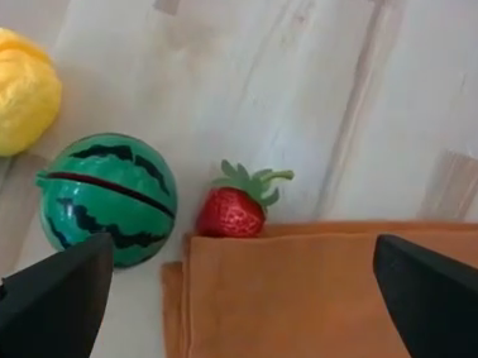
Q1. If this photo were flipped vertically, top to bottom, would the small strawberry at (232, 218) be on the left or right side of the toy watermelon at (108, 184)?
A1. right

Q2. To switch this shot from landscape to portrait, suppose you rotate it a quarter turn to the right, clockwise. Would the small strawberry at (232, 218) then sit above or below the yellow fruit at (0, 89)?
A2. below

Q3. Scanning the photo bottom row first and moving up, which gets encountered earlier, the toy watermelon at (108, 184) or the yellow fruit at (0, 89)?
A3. the toy watermelon

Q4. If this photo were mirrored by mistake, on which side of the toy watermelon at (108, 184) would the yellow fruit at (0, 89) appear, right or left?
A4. right

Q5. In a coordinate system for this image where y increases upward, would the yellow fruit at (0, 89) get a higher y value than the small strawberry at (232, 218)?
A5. yes

